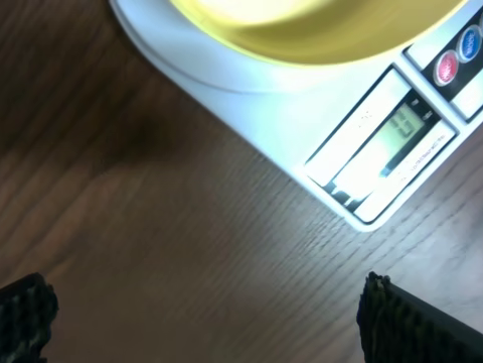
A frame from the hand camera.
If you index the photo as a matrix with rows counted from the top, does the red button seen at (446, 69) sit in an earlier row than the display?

yes

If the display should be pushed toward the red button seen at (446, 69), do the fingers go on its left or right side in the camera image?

left

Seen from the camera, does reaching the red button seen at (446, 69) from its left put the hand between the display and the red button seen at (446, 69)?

yes

